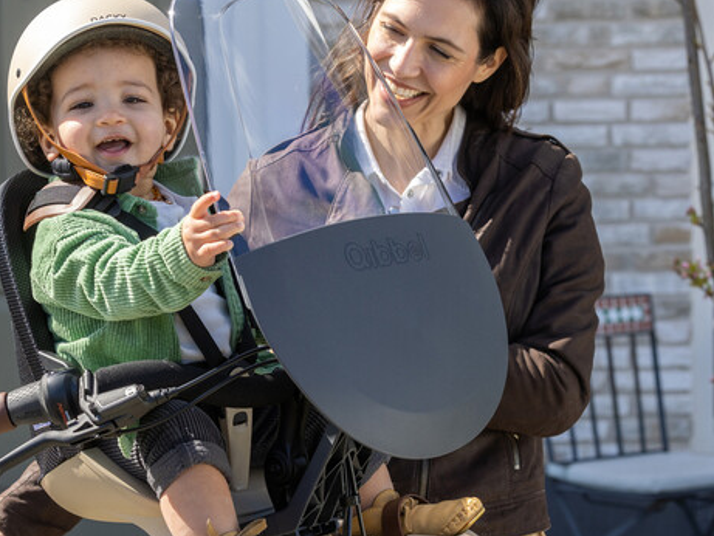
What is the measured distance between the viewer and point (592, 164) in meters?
5.31

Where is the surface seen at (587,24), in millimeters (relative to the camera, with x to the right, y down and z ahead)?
(866, -918, 5264)

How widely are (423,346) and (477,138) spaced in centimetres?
75

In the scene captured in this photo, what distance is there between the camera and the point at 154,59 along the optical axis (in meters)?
1.86

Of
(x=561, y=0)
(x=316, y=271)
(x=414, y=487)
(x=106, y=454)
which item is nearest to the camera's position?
(x=316, y=271)

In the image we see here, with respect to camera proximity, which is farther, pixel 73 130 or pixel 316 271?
pixel 73 130

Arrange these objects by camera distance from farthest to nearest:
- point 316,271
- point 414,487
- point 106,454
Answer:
point 414,487
point 106,454
point 316,271

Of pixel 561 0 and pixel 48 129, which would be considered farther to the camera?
pixel 561 0

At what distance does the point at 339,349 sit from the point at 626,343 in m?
4.12

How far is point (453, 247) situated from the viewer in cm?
152

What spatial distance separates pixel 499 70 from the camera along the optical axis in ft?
7.01

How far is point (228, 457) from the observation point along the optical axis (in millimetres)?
1665

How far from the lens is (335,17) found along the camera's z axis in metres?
1.69

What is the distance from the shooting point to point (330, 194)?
1.57 meters

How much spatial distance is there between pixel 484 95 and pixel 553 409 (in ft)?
1.75

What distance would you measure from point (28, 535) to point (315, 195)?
2.30 ft

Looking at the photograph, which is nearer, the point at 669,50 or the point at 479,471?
the point at 479,471

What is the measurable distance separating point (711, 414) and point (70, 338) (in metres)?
4.26

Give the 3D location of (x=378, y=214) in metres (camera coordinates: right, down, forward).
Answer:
(0.02, -0.06, 1.54)

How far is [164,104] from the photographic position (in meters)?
1.94

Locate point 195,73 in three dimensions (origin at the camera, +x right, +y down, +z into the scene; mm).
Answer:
(-176, -212, 1497)

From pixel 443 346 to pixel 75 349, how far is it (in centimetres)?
51

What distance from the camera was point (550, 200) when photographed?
2016mm
